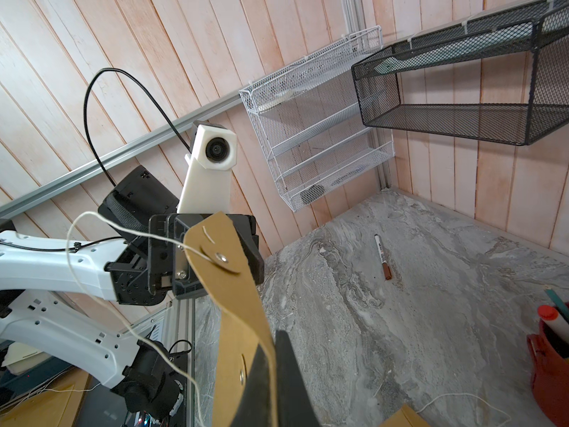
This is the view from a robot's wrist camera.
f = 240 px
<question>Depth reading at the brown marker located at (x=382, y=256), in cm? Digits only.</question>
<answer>58.4</answer>
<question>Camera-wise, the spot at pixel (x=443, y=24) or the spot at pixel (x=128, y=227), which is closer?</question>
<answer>spot at pixel (x=128, y=227)</answer>
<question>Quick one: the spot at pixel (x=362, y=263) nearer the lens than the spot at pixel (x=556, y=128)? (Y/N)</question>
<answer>N</answer>
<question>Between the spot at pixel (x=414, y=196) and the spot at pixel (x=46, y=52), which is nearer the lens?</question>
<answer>spot at pixel (x=46, y=52)</answer>
